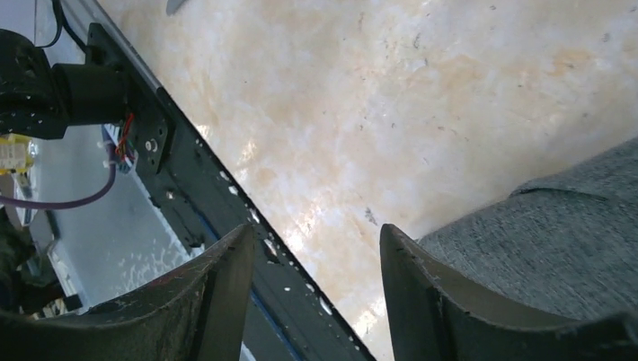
[request] What's the length of the vector from the point at column 13, row 54 to the point at column 603, row 0? (in m)
[reply] 0.413 metres
[request] What is the depth separation between the point at column 13, row 54 and the point at column 86, row 133, the farther of the two? (in m)
[reply] 0.212 metres
[request] Depth reading at the point at column 60, row 133? (in m)
[reply] 0.378 metres
[request] Which one is less deep in the scene, the point at column 603, row 0 or the point at column 370, row 154?
[reply] The point at column 603, row 0
[request] Please report the distance between the lens and the point at column 104, row 137. (in m)
[reply] 0.500 metres
[request] Determine the distance from the point at column 60, row 133 to the point at column 370, row 154. (in m)
[reply] 0.316 metres
[request] What depth would a depth sensor at the camera report for the point at column 13, row 145? (in m)
[reply] 0.722 metres
